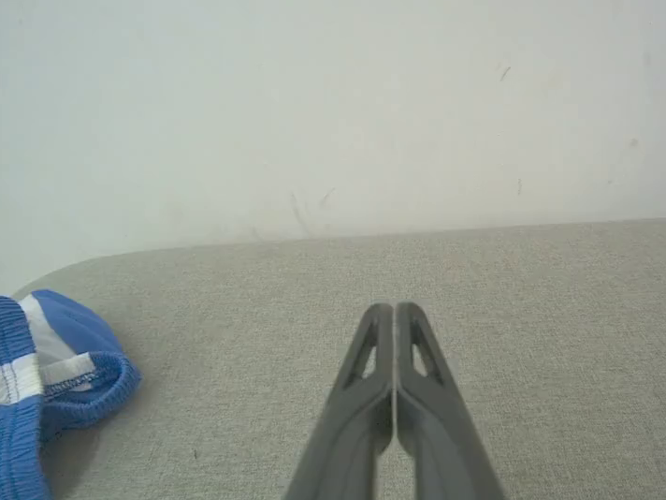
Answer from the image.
Work out whether the spot at pixel (635, 46) or the spot at pixel (71, 78) is the more distant one.
=> the spot at pixel (71, 78)
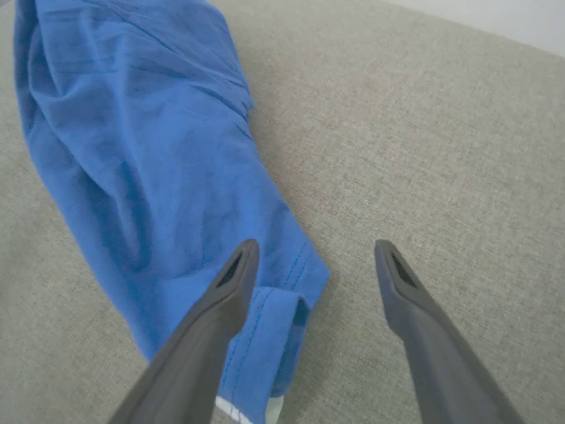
Work out whether the spot at pixel (154, 280) or the spot at pixel (313, 90) is the more distant one.
=> the spot at pixel (313, 90)
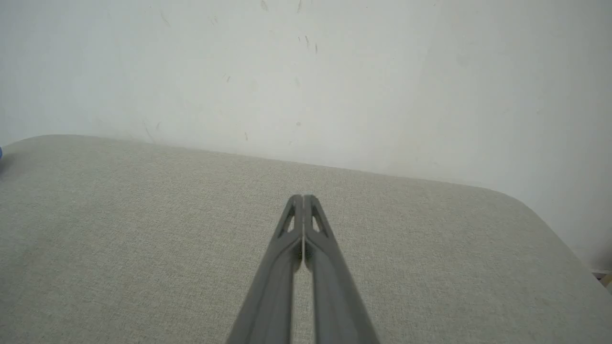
Work out whether the spot at pixel (192, 127) or the spot at pixel (416, 322) is the more distant one.
=> the spot at pixel (192, 127)
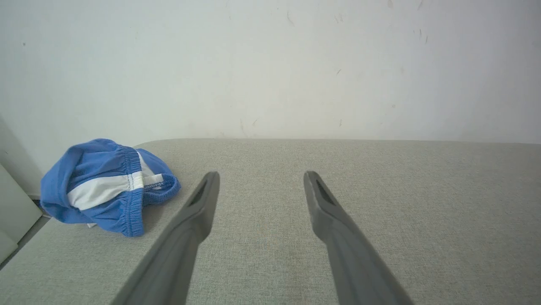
Work out whether the spot at pixel (301, 235) or the spot at pixel (44, 71) is the more distant one.
=> the spot at pixel (44, 71)
